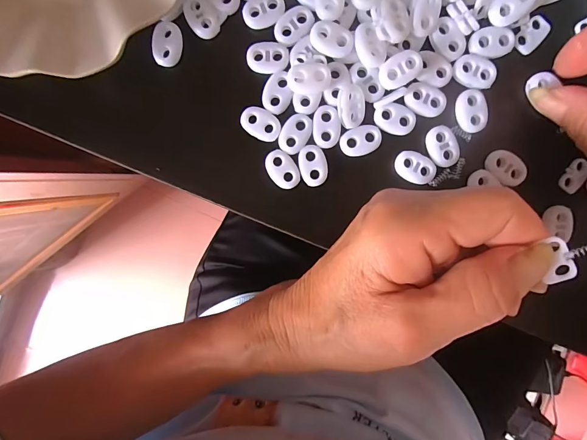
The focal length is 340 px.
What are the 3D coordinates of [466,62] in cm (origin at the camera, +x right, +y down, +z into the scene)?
(9.2, -8.3, 18.1)

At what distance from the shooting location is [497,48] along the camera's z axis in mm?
180

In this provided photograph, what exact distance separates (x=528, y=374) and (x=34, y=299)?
1250 millimetres

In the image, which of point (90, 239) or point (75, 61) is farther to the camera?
point (90, 239)

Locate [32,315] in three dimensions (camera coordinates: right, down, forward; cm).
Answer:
(-82.5, 30.1, 108.2)

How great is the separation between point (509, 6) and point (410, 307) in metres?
0.160

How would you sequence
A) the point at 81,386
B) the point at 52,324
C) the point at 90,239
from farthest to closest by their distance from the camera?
the point at 52,324
the point at 90,239
the point at 81,386

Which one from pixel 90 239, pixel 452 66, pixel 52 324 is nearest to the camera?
pixel 452 66

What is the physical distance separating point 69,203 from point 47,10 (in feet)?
2.109

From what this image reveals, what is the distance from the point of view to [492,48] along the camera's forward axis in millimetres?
180

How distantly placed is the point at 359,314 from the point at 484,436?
0.348m

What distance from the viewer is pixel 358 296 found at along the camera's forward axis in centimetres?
13.4

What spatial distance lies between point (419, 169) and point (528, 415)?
681 mm

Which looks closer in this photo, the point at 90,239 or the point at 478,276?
the point at 478,276

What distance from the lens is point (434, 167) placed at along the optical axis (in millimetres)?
187

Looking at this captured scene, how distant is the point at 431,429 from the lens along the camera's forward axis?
269mm

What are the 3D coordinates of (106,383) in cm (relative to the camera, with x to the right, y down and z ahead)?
(-11.0, 9.7, 20.2)

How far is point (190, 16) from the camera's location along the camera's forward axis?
182 millimetres

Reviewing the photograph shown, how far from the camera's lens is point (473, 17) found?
0.174 meters

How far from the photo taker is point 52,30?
0.179 meters

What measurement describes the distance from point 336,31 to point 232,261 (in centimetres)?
27.4

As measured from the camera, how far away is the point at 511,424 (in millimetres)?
628

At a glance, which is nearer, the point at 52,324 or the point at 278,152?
the point at 278,152
